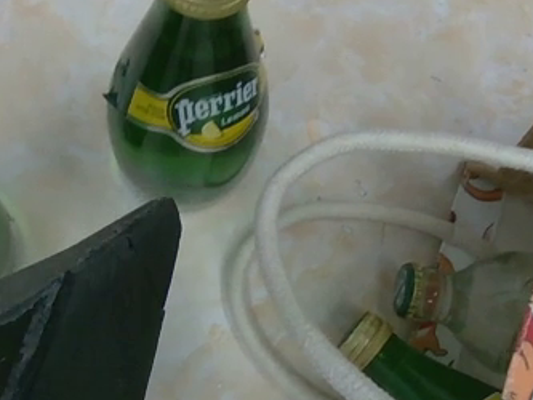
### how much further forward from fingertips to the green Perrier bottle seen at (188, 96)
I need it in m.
0.064m.

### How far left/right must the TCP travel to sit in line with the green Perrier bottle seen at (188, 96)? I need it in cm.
5.7cm left.

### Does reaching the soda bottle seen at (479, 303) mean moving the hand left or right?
Right.

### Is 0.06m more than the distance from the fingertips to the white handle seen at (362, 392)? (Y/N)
N.

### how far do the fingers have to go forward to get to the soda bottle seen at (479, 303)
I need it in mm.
54mm.

